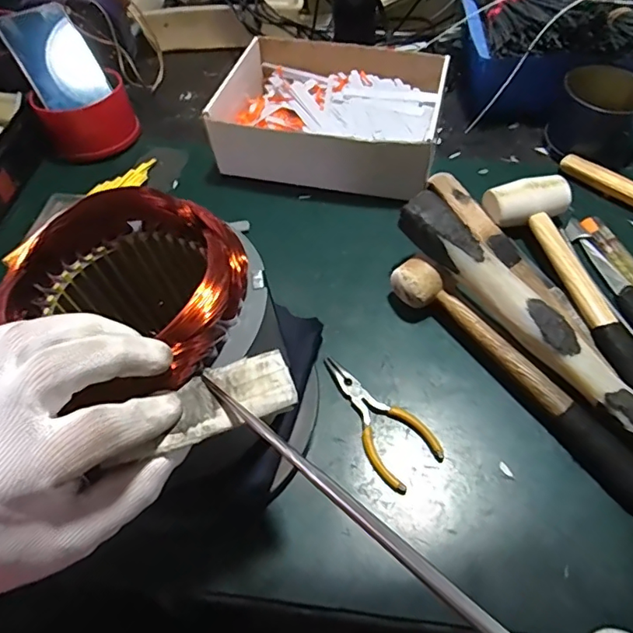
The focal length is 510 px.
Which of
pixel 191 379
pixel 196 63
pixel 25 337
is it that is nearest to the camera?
pixel 25 337

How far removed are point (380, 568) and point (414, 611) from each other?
0.034 m

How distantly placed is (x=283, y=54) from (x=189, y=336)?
49.5cm

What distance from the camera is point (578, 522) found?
370 millimetres

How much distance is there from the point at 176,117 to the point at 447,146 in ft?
1.201

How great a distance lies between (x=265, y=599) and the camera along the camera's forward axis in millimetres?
363

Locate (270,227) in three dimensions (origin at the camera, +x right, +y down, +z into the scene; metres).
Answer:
(-0.050, -0.099, 0.554)

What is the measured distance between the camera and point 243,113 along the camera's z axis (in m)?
0.601

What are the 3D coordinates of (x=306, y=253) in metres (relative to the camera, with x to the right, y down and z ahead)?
(-0.010, -0.068, 0.530)

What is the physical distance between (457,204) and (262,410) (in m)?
0.349

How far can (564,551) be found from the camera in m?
0.363

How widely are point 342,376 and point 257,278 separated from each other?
148 millimetres

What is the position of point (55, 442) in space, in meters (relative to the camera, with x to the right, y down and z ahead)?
(-0.107, 0.051, 0.221)

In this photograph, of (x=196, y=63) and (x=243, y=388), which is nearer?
(x=243, y=388)

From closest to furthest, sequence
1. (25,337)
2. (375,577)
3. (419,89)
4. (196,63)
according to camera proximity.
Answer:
(25,337) → (375,577) → (419,89) → (196,63)

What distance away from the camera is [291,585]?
0.367m

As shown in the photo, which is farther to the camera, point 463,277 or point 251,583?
point 463,277

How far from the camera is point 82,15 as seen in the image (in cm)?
63.2

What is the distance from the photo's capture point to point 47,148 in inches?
23.33

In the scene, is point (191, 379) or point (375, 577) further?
point (375, 577)

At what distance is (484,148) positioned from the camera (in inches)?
23.38

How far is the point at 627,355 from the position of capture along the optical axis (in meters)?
0.408

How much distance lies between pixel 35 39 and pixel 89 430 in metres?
0.599
